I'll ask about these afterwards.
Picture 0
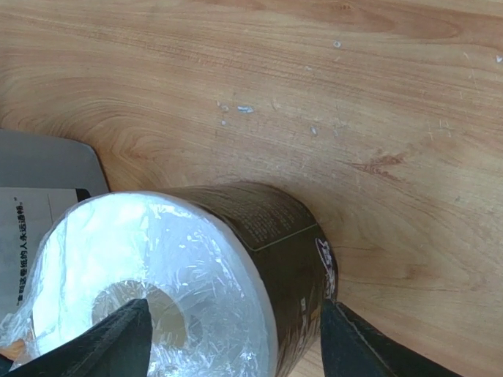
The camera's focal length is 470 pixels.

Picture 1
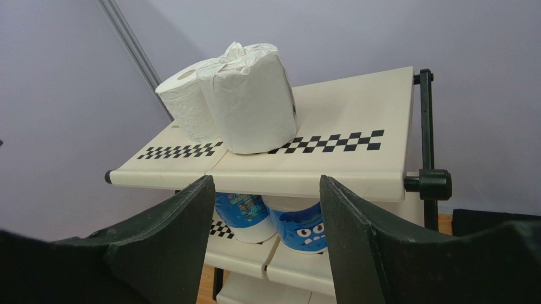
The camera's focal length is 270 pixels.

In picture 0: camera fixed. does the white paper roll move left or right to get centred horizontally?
Right.
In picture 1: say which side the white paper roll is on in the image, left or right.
Left.
